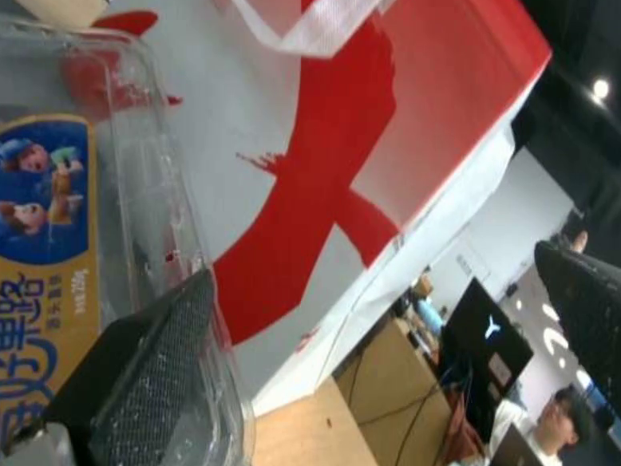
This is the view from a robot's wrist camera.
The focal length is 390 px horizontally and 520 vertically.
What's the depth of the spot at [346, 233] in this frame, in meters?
~0.255 m
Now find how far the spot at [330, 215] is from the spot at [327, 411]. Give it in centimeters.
~25.5 cm
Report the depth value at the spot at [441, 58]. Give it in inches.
~9.5 in
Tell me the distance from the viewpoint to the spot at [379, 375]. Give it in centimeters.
~150.2 cm
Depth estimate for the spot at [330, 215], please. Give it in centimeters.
~25.8 cm
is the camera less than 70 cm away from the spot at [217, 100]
yes
